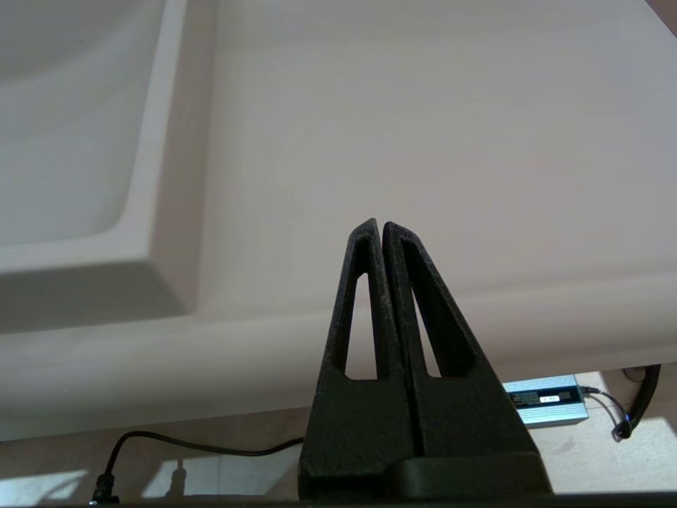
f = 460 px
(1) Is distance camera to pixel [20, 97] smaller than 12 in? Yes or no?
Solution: no
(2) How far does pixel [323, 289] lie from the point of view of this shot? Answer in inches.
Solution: 9.7 in
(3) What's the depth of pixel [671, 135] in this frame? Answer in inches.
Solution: 11.7 in
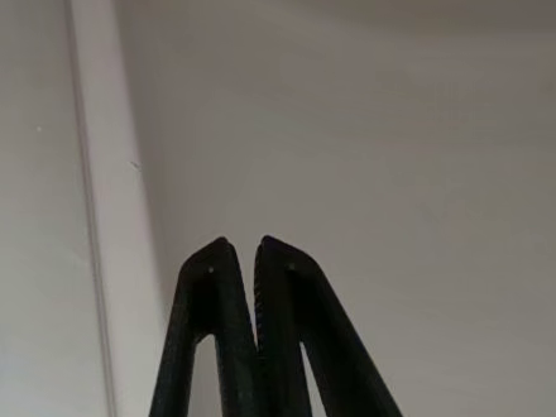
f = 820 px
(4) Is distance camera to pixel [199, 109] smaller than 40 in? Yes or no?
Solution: yes
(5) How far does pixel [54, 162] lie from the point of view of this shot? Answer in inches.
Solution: 13.4 in
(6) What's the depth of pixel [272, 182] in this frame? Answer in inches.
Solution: 14.6 in
